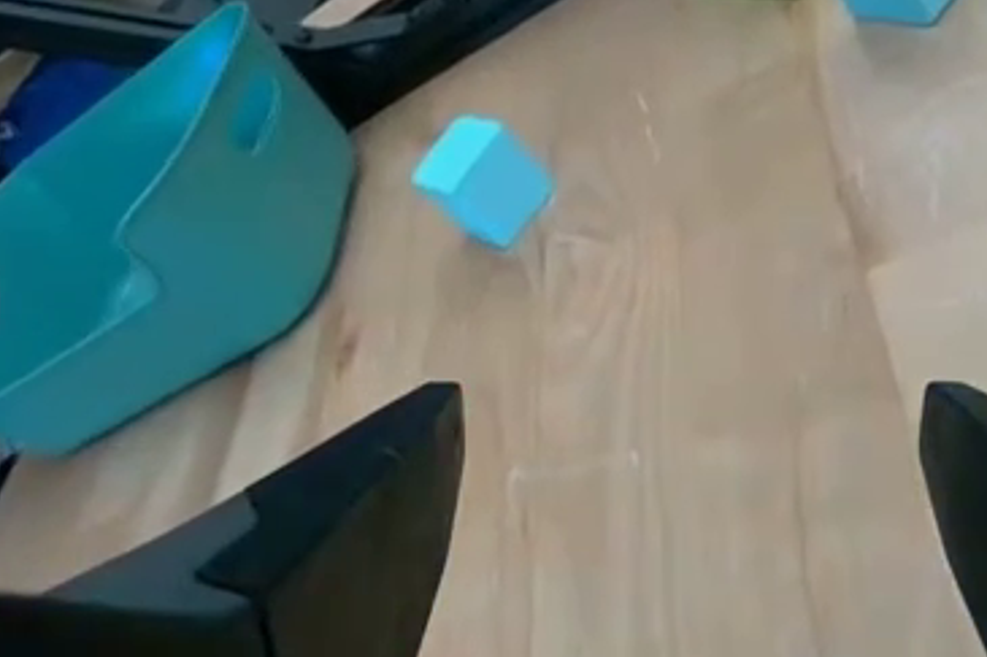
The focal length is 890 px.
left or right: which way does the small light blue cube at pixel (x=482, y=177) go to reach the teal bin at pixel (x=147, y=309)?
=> Left.
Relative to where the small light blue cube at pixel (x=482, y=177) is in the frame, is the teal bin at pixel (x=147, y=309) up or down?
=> Down.
